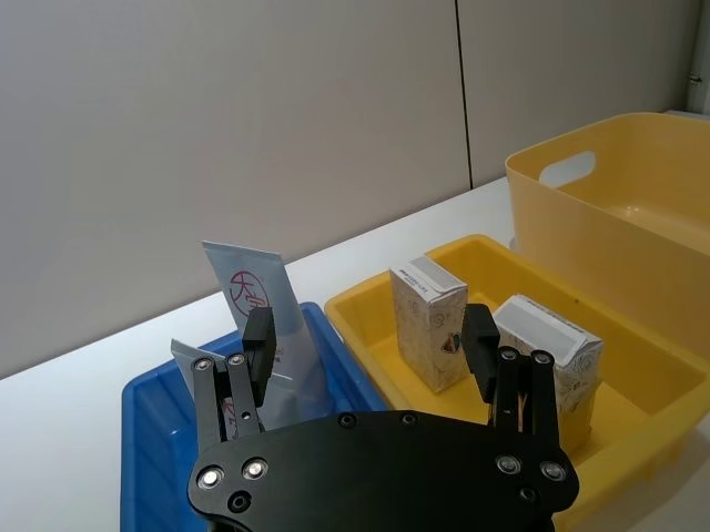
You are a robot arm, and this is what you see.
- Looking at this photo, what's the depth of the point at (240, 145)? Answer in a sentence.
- From the lens, the point at (240, 145) is about 51.0 cm away.
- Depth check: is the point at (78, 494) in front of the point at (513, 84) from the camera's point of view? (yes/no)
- Yes.
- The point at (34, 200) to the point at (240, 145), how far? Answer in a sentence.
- Measured point to point, the point at (34, 200) and the point at (240, 145) are 21.9 cm apart.
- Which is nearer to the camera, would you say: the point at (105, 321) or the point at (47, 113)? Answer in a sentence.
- Between the point at (105, 321) and the point at (47, 113), the one that comes first in depth is the point at (47, 113).
